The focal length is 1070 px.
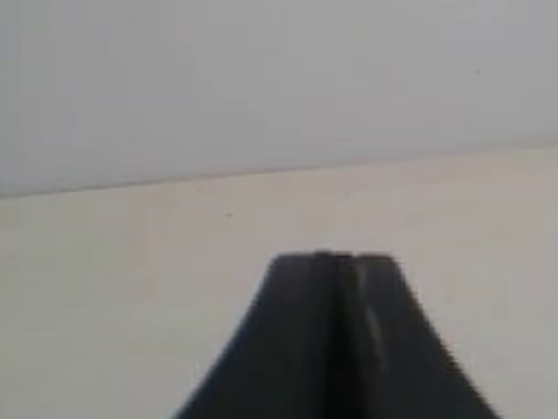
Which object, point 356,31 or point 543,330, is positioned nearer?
point 543,330

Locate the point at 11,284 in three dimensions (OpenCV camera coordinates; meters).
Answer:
(-0.153, 0.041, 0.643)

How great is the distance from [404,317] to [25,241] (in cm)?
61.2

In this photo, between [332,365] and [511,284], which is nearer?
[332,365]

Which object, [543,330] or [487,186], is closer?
[543,330]

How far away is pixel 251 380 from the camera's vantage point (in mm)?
91

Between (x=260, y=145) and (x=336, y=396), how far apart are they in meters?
0.729

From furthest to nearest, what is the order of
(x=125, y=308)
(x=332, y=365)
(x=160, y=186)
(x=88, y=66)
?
(x=160, y=186), (x=88, y=66), (x=125, y=308), (x=332, y=365)

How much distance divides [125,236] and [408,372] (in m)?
0.633

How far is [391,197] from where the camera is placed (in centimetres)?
84.0

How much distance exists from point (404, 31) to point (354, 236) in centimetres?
17.7

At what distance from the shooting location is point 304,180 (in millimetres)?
845

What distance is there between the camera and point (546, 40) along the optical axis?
35.81 inches

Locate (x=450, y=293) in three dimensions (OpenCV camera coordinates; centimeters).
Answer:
(11.2, 5.4, 71.1)

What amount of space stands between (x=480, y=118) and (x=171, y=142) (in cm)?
29.2

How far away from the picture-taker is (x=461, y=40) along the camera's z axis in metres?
0.866

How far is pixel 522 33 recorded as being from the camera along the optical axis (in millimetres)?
892

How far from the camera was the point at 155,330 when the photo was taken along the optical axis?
0.620 meters

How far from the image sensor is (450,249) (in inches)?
30.36

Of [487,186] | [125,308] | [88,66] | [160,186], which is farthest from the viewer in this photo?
[487,186]

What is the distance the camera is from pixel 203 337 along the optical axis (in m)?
0.623

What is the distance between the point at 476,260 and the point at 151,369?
271mm

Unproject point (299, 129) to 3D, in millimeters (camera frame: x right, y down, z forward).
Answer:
(16, -61, 837)
